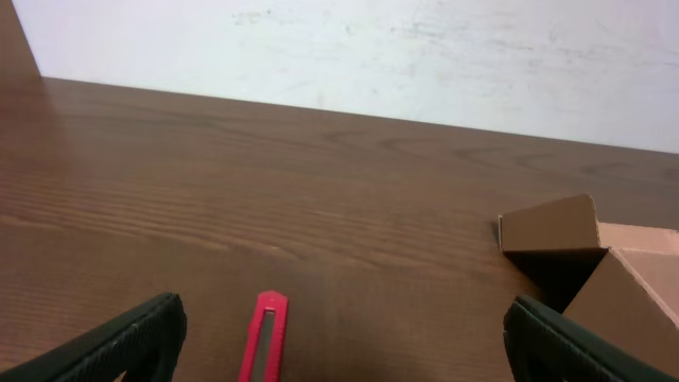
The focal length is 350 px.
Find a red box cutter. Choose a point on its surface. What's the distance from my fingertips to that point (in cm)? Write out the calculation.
Where the fingertips would meet: at (339, 313), depth ~ 9.5 cm
Red box cutter: at (262, 339), depth ~ 24.4 cm
Forward = object depth - fingertip depth = 24.4 - 9.5 = 14.9 cm
Right of the fingertips ~ -5.6 cm
Down from the fingertips ~ 7.1 cm
Distance = sqrt(forward**2 + right**2 + down**2) = sqrt(14.9**2 + (-5.6)**2 + 7.1**2) = 17.4 cm
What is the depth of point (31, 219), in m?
0.32
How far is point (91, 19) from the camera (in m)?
0.54
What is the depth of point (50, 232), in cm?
31.0
